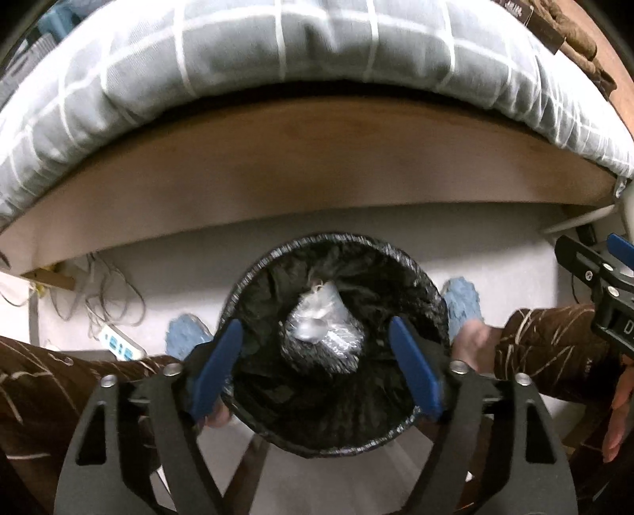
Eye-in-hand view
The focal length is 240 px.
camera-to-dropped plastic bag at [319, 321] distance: 0.399 meters
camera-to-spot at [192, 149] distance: 0.158 meters
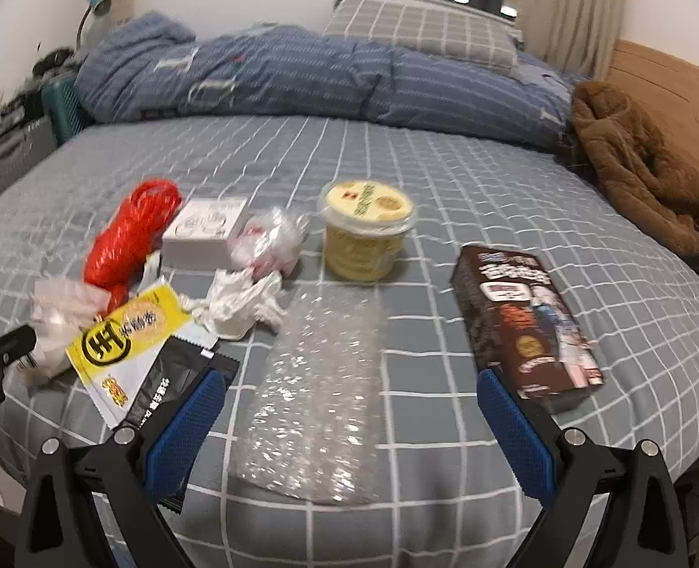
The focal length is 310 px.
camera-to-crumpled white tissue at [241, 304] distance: 0.209 meters
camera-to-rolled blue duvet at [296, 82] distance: 0.636 meters
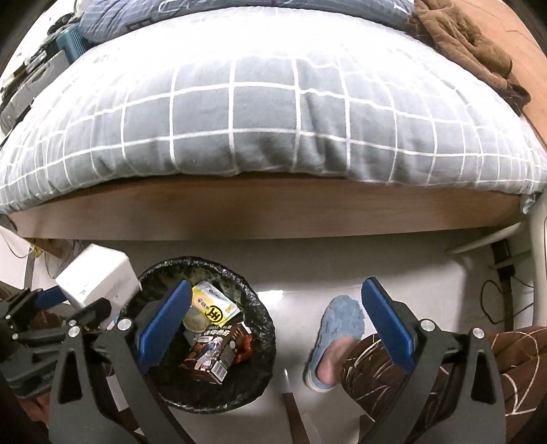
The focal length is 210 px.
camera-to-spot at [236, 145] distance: 0.144 meters
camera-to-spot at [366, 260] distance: 0.596 meters
